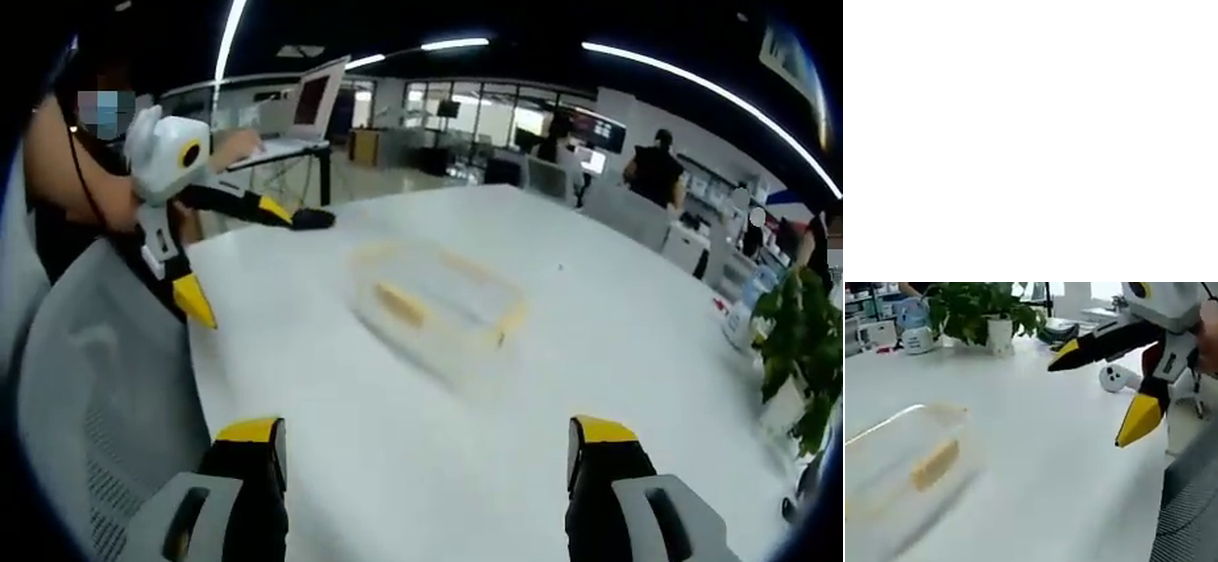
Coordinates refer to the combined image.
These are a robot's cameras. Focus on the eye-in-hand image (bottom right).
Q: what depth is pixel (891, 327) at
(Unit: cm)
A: 290.5 centimetres or so.
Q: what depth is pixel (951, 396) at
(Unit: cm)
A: 52.4 centimetres or so.
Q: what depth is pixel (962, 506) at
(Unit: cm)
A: 26.5 centimetres or so.
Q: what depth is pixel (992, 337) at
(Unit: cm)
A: 79.3 centimetres or so.
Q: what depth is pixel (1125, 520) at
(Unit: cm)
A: 26.7 centimetres or so.
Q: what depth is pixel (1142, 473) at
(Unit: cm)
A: 34.3 centimetres or so.
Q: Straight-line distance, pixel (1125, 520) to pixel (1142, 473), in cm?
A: It comes to 9.7 centimetres.
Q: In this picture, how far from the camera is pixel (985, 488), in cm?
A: I'd estimate 29.4 centimetres.
